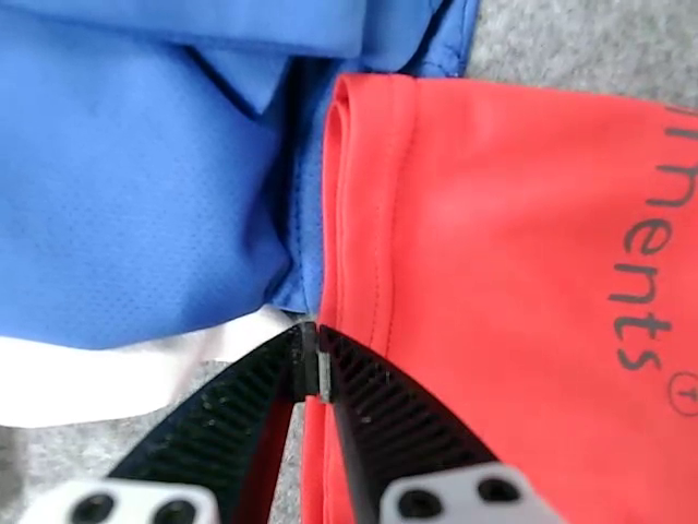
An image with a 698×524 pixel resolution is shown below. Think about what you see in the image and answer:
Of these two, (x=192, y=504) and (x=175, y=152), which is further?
(x=175, y=152)

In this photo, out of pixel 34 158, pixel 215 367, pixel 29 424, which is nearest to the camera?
pixel 34 158

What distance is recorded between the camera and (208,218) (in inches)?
3.75

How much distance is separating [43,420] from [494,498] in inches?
3.85

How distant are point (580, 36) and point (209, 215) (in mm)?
110

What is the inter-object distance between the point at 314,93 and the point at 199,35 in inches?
1.34

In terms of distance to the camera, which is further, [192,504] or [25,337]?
[25,337]

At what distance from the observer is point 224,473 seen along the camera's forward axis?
0.079m

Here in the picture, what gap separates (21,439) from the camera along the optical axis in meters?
0.152

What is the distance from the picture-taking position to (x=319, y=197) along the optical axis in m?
0.119

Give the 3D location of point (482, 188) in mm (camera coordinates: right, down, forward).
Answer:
(38, -17, 128)

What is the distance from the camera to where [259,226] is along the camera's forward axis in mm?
105

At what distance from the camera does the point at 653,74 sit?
135 mm

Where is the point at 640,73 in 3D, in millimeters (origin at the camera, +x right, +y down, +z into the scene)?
(82, -49, 135)

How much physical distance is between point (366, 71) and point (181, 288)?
65 millimetres

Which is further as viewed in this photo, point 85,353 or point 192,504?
point 85,353

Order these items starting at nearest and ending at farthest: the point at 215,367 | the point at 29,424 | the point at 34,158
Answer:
the point at 34,158
the point at 29,424
the point at 215,367

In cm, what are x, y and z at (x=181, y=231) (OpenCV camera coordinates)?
(-3.0, -0.5, 9.5)

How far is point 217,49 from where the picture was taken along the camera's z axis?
9.4 centimetres

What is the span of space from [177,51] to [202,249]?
0.037 m

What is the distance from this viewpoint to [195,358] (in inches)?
4.52

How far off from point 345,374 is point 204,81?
0.211 ft

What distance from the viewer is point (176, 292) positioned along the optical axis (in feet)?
0.318
